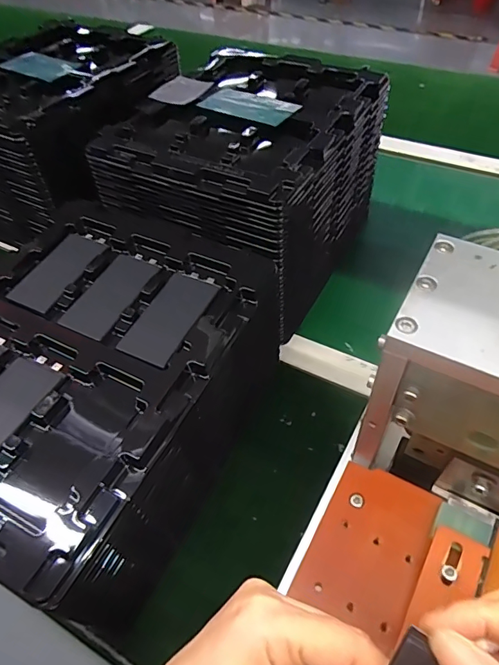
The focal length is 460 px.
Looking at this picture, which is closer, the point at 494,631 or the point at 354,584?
the point at 494,631

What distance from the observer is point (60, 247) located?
0.406 metres

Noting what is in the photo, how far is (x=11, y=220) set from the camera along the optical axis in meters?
0.595

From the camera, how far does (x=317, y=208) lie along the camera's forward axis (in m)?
0.452

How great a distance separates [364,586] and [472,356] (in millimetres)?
156

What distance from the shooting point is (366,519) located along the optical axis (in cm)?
29.1

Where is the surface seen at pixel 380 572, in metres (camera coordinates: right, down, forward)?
(0.077, 0.141, 0.273)

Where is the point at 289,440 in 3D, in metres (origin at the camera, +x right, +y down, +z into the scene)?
(0.038, 0.104, 0.447)

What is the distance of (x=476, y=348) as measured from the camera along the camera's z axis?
0.203m

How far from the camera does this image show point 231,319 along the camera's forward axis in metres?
0.347

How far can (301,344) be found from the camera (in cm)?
52.5

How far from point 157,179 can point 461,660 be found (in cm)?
39.8

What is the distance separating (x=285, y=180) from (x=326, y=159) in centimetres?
7.0

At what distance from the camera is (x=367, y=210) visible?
63.7 cm

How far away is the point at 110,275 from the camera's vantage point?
381 millimetres

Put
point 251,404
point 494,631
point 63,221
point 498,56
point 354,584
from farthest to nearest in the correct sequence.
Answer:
point 498,56
point 251,404
point 63,221
point 354,584
point 494,631

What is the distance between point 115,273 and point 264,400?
0.625ft

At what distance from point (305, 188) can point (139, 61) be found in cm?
31.8

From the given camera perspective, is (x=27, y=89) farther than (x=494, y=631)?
Yes

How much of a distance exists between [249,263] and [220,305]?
1.82 inches

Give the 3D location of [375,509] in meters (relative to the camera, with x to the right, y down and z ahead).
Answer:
(0.080, 0.112, 0.293)

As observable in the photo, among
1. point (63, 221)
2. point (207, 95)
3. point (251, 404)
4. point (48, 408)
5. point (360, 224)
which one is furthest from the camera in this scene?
point (360, 224)

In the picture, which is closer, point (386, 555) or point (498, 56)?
point (386, 555)
